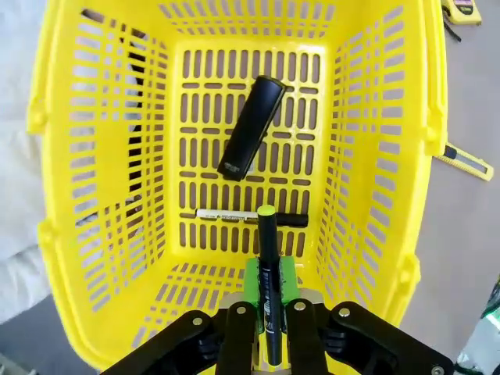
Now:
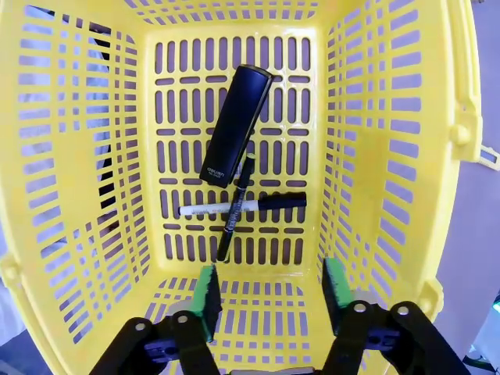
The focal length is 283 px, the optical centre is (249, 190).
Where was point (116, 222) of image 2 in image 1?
[140, 206]
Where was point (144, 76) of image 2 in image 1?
[172, 79]
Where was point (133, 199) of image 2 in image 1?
[156, 187]
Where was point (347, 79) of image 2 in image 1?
[349, 91]
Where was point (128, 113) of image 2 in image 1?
[157, 111]
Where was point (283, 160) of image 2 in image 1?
[291, 161]
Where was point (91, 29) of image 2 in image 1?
[132, 33]
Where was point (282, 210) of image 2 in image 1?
[288, 205]
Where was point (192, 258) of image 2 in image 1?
[203, 246]
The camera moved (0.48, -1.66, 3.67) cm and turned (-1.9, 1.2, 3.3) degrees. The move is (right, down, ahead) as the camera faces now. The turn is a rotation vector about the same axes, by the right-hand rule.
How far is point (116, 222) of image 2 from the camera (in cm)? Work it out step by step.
Match in image 1: (140, 206)
Lens distortion: too large to triangulate
Estimated depth ~ 24.7 cm
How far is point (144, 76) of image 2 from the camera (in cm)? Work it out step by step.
Match in image 1: (172, 79)
Lens distortion: too large to triangulate
Estimated depth ~ 26.8 cm
